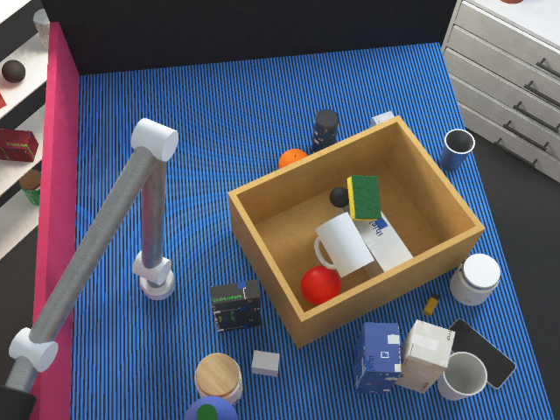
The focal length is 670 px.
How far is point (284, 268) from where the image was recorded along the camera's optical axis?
1.420 meters

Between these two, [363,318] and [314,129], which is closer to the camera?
[363,318]

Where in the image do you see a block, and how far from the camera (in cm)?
(265, 363), 128.0 cm

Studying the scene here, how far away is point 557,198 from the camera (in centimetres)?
241.2

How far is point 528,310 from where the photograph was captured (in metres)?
2.212

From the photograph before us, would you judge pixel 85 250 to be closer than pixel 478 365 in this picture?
Yes

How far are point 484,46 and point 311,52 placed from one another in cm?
77.4

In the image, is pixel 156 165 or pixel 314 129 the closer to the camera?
pixel 156 165

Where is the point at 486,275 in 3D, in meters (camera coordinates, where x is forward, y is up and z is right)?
(1.317, -0.127, 0.401)

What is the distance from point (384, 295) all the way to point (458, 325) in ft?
0.562

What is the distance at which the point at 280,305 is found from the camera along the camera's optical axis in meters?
1.312

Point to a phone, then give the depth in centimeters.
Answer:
(484, 351), 133.8 centimeters

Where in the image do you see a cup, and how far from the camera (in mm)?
(458, 144), 1527 mm

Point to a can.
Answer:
[325,129]

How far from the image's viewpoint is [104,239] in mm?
1075

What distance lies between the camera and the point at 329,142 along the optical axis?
148.3cm

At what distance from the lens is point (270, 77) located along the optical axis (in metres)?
1.665

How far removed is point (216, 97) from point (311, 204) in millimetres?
375

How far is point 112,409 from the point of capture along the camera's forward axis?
127.7 centimetres

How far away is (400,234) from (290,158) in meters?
0.292

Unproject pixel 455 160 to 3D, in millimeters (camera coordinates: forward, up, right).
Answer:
(1491, 109, 387)
